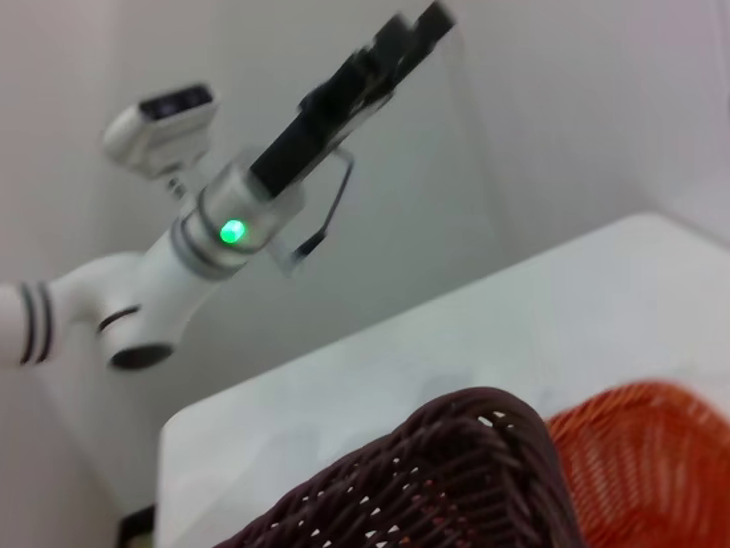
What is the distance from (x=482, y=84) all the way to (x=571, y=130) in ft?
0.869

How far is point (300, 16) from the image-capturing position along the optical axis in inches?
50.58

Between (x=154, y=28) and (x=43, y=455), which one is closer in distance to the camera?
(x=154, y=28)

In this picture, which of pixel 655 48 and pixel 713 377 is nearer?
pixel 713 377

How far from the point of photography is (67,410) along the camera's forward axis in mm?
1750

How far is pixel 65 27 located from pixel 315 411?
855 mm

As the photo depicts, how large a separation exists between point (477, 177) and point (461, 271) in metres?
0.195

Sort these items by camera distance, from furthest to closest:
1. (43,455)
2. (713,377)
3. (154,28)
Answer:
(43,455)
(154,28)
(713,377)

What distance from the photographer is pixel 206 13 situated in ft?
4.224

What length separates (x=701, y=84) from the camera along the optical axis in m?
0.741

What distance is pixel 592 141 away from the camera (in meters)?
0.995

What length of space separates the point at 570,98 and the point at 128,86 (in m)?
0.741

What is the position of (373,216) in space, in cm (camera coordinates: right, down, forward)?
(1.6, -10.6, 149.5)

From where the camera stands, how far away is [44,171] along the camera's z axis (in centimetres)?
142.8

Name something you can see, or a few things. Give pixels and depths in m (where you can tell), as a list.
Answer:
- orange basket [652, 465]: 0.508 m
- brown basket [466, 491]

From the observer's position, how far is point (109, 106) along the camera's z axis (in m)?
1.368

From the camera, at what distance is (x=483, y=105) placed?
1301 millimetres

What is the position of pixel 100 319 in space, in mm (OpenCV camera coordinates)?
(-186, 32, 569)
